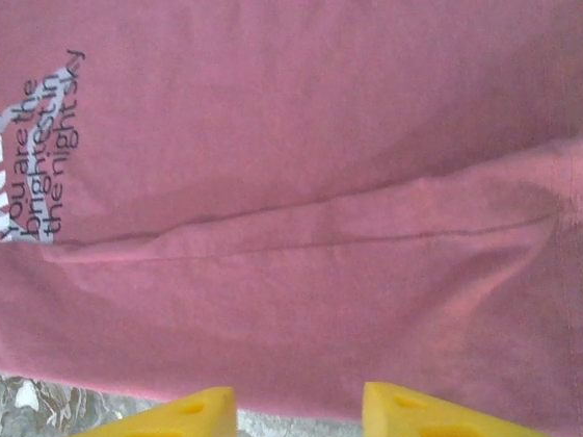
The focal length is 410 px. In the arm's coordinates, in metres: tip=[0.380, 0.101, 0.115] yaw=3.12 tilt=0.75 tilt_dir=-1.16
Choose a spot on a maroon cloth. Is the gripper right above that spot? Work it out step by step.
Maroon cloth: pixel (288, 202)
Going straight down, the gripper lands at: (378, 372)
Error right in the image ≈ -0.041 m
Error up in the image ≈ 0.085 m
Image right, in the arm's axes = (cos(yaw), sin(yaw)) = (cos(3.12), sin(3.12)) = (-1.000, 0.022)
Image up, in the arm's axes = (-sin(yaw), cos(yaw)) = (-0.022, -1.000)
Move = error right * image right + error up * image up = -0.041 * (-1.000, 0.022) + 0.085 * (-0.022, -1.000) = (0.039, -0.086) m
New position = tip + move = (0.380, 0.101) + (0.039, -0.086) = (0.419, 0.015) m
Distance to move = sqrt(0.039^2 + (-0.086)^2) = 0.094 m
Lined up (within 0.02 m)? 0.094 >= 0.02, so no
